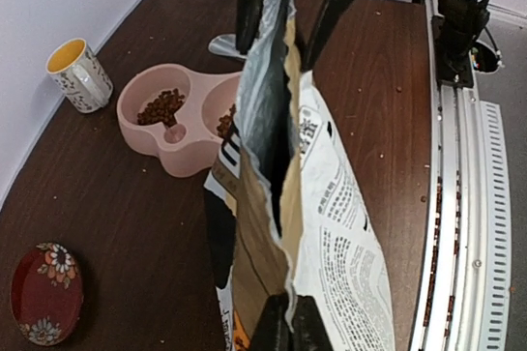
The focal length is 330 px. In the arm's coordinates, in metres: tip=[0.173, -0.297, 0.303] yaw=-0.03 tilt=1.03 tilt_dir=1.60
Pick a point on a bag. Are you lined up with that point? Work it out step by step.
Bag: pixel (290, 275)
Spot straight below the gripper: (313, 330)
Gap right in the picture ~ 0.002 m
Gap up in the picture ~ 0.008 m
Picture right, in the arm's axes = (cos(yaw), sin(yaw)) = (cos(-0.03), sin(-0.03)) = (1.000, -0.030)
Picture up, in the arm's axes = (-sin(yaw), cos(yaw)) = (0.030, 1.000)
Move = gap right * picture right + gap up * picture up = 0.002 * (1.000, -0.030) + 0.008 * (0.030, 1.000) = (0.002, 0.008) m
New position = tip + move = (0.173, -0.297) + (0.002, 0.008) = (0.175, -0.289) m
Length of the move = sqrt(0.002**2 + 0.008**2) = 0.008 m
Lined up (within 0.02 m)? 0.008 < 0.02, so yes
